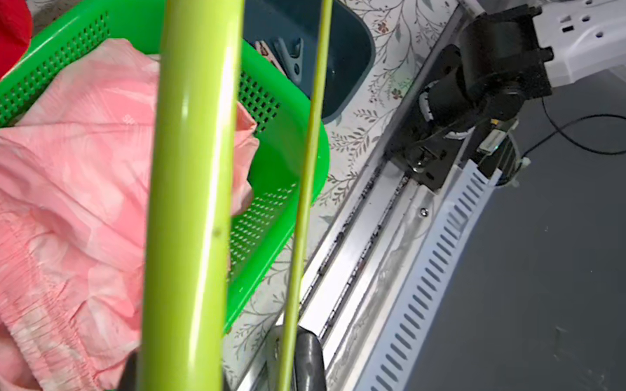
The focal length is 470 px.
**What distance separates pixel (79,23) from the camera? Round it. Reply in plain English.**
The depth at pixel (79,23) is 38 cm.

**How far do you reckon pixel (144,135) is from pixel (10,335)? Round it. Reply in plain English.**
The vector from pixel (144,135) to pixel (10,335) has a length of 18 cm.

**Could you tell me how far apart pixel (79,23) and pixel (39,36) really are? Round it. Reply in plain English.**
The straight-line distance between pixel (79,23) and pixel (39,36) is 4 cm.

**which one is more distant pixel (28,328) or pixel (144,135)
Reply in plain English.**
Of pixel (28,328) and pixel (144,135), the more remote from the camera is pixel (144,135).

**How far does pixel (39,36) lie from the point of view of this shot? Round it. Reply in plain English.**
Pixel (39,36) has a depth from the camera of 35 cm.

